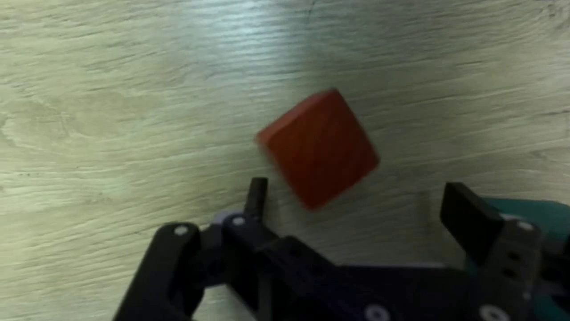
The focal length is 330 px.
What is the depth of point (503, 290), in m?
0.080
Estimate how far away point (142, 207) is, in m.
0.180
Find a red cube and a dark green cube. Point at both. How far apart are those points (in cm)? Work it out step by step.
Red cube: pixel (323, 152), depth ≈ 15.2 cm
Dark green cube: pixel (550, 218), depth ≈ 15.5 cm
Difference in the image plane ≈ 11.2 cm
Depth difference = 15.5 − 15.2 = 0.3 cm
Straight-line distance = √(difference in the image plane² + depth difference²) = √(11.2² + 0.3²) = 11.2 cm
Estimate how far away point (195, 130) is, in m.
0.174
